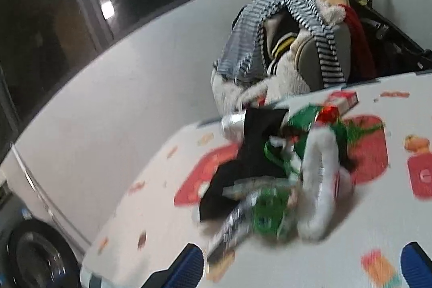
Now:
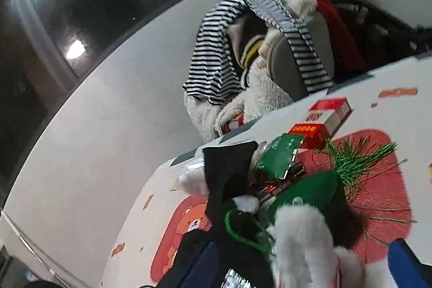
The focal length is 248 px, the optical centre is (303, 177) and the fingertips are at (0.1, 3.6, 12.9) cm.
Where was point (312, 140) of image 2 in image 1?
[327, 116]
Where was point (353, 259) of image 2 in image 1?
[348, 177]
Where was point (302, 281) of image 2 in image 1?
[316, 177]
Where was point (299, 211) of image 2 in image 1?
[323, 130]
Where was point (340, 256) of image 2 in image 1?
[340, 173]
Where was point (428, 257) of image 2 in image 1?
[395, 185]
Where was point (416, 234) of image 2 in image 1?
[388, 172]
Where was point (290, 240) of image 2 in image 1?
[315, 146]
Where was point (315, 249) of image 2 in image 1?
[329, 151]
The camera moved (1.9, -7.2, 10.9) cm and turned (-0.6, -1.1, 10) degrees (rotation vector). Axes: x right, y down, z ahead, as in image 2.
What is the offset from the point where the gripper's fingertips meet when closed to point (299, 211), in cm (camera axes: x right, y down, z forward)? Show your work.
Match in image 1: (323, 130)
Lens distortion: small
Corrected for the turn = (323, 130) rotated by (0.6, 1.1, -10) degrees = (319, 124)
Shift in y = 124 − 211 = -87 px
Pixels from centre = 124 − 177 = -53 px
Depth = (focal length × move down − pixels from centre × move ahead) / shift = (248 × (-7.2) − (-53) × 10.9) / (-87) = (-1785.6 − (-577.7)) / (-87) = -1207.9 / (-87) = 13.9 cm
Right of the camera = (x − centre x) × depth / focal length = (299 − 303) × 13.9 / 248 = -0.2 cm
Down from the camera = (y − centre y) × depth / focal length = (211 − 177) × 13.9 / 248 = 1.9 cm
From the fingertips = (right, down, depth) − fingertips = (-0.2, 1.9, 13.9) − (0.1, 3.6, 12.9) = (-0.3, -1.7, 1.0) cm
Between the fingers? maybe
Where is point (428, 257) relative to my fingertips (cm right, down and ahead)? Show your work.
Match in image 1: (395, 185)
Lens distortion: too large to triangulate
Depth by eye ≈ 15.7 cm
Right of the camera ≈ 9.1 cm
Down from the camera ≈ 5.8 cm
From the fingertips = (right, down, depth) − fingertips = (9.1, 5.8, 15.7) − (0.1, 3.6, 12.9) = (9.0, 2.2, 2.8) cm
Between the fingers? no
